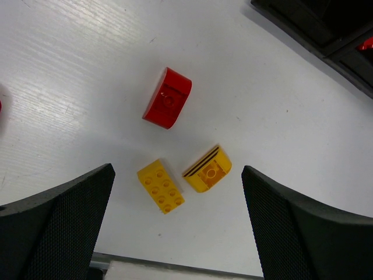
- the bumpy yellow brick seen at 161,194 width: 3.2cm
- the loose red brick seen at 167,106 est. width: 3.4cm
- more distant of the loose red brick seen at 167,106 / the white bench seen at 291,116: the white bench
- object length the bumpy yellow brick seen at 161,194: 6.6cm
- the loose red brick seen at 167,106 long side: 5.9cm
